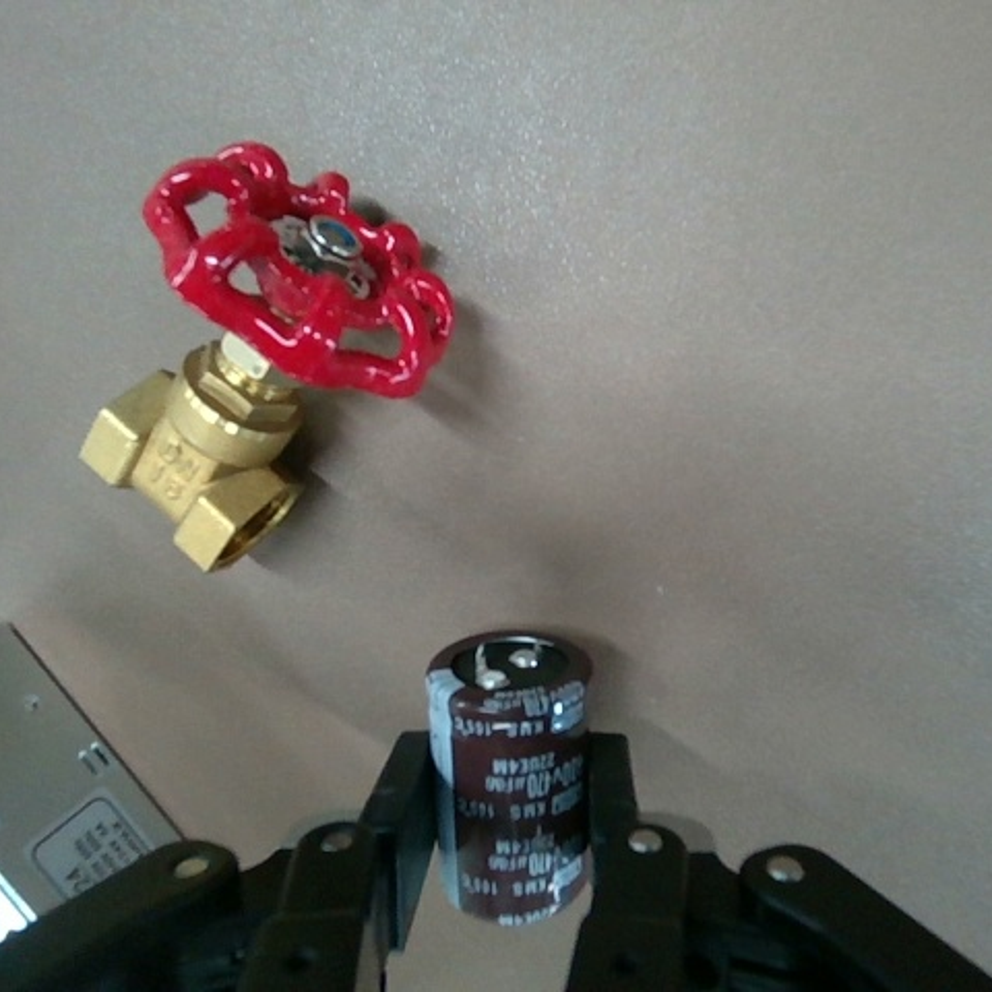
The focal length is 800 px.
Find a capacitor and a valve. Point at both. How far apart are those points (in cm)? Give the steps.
Capacitor: at (507, 776), depth: about 14.0 cm
Valve: at (234, 445), depth: about 14.5 cm
Offset in the image plane: about 7.7 cm
Depth offset = 14.5 - 14.0 = 0.5 cm
Straight-line distance = sqrt(offset in the image plane^2 + depth offset^2) = sqrt(7.7^2 + 0.5^2) = 7.7 cm
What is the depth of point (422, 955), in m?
0.191
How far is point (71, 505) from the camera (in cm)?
18.0
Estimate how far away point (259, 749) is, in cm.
18.6
